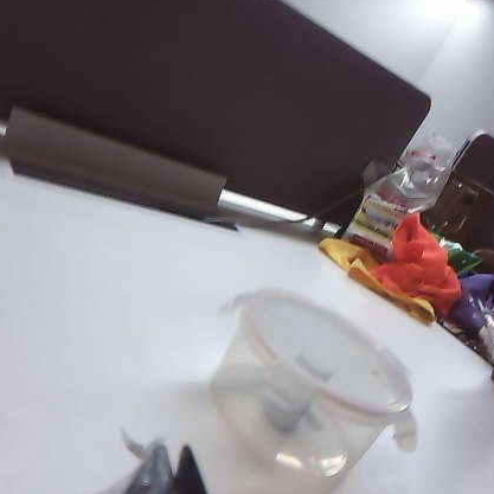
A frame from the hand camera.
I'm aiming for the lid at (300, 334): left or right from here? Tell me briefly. For the lid at (300, 334), it's right.
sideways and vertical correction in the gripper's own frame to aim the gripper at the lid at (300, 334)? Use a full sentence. It's 2.9 inches right and 9.2 inches down in the gripper's frame.
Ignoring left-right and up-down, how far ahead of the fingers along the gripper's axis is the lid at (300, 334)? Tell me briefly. It's 13.4 inches.
